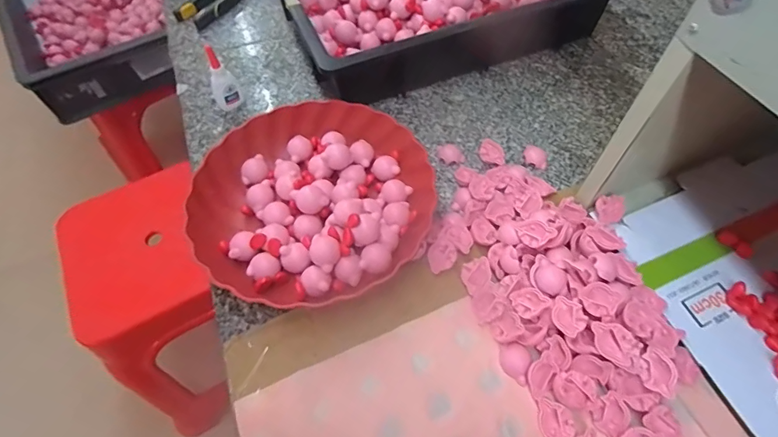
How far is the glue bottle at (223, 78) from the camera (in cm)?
53.9
